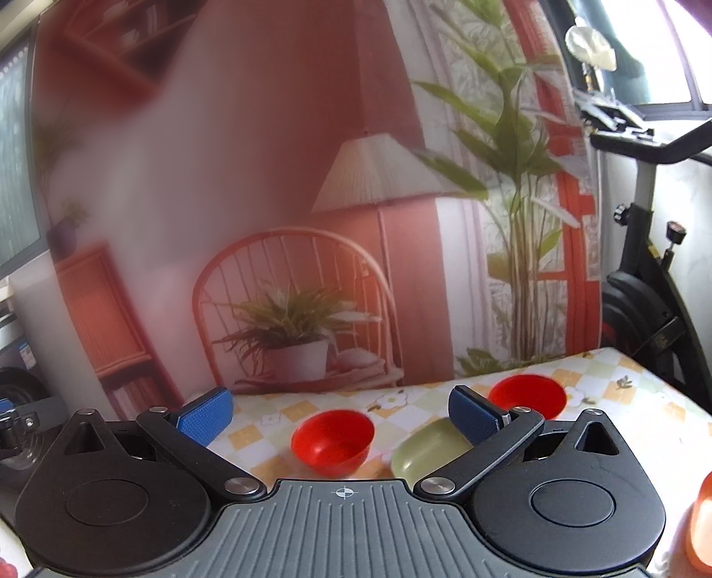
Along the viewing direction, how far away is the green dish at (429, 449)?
The green dish at (429, 449) sits about 427mm away.
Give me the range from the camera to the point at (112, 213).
I'd say 556mm.
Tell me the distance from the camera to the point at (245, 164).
It's roughly 549mm from the lens.
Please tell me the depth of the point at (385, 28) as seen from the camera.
Depth: 458mm.
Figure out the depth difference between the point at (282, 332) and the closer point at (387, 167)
Around 136mm deeper.
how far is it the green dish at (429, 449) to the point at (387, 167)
474mm
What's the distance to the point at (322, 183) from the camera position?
Somewhere near 568mm.
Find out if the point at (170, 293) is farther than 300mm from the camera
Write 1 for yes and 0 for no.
1
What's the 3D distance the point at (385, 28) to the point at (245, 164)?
The distance is about 385mm.
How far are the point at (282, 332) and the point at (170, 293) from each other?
roughly 257mm
